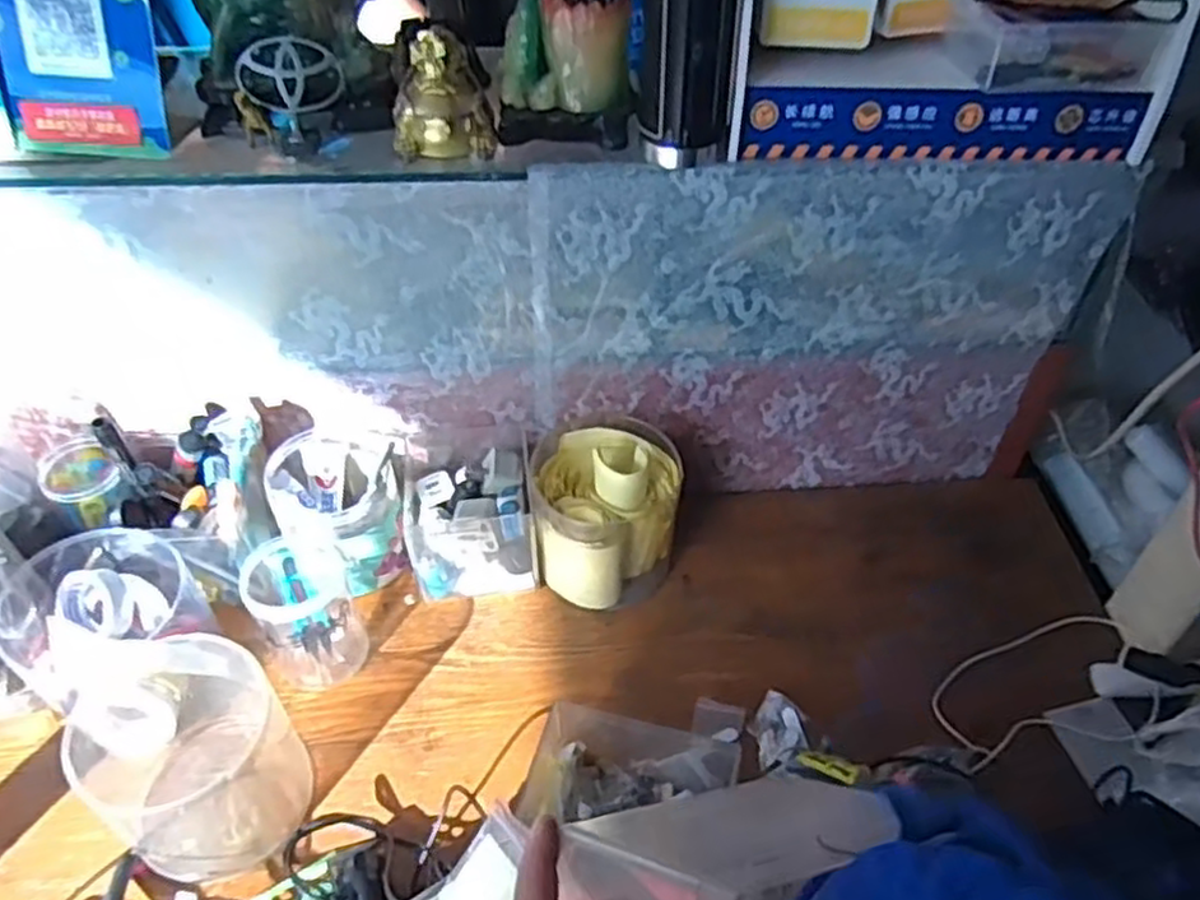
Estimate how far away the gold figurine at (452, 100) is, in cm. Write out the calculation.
Edge pixels: (440, 23), (440, 161)
True span ≈ 9.7 cm
Apparent span = 161 - 23 = 138 px
Focal length ≈ 870 px
Distance from the camera = focal length * true span / apparent span = 870 * 9.7 / 138 = 61.2 cm
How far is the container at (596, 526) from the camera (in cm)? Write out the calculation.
Edge pixels: (606, 419), (606, 610)
True span ≈ 16.9 cm
Apparent span = 610 - 419 = 191 px
Distance from the camera = focal length * true span / apparent span = 870 * 16.9 / 191 = 77.0 cm
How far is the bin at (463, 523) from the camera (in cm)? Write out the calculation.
Edge pixels: (494, 446), (512, 593)
True span ≈ 13.2 cm
Apparent span = sqrt((512 - 494)^2 + (593 - 446)^2) = 148 px
Distance from the camera = focal length * true span / apparent span = 870 * 13.2 / 148 = 77.6 cm
